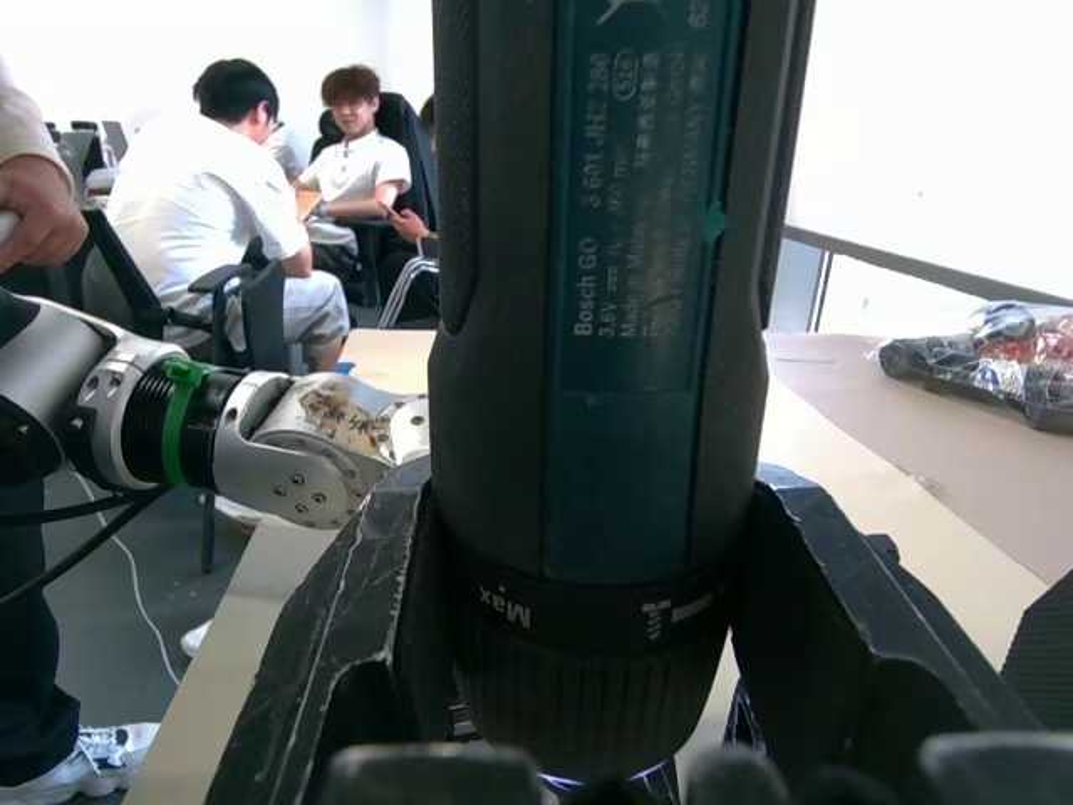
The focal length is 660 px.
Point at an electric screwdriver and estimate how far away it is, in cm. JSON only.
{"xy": [616, 135], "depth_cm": 5.7}
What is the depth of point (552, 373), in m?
0.062
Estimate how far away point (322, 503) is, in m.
0.277
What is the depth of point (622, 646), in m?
0.073
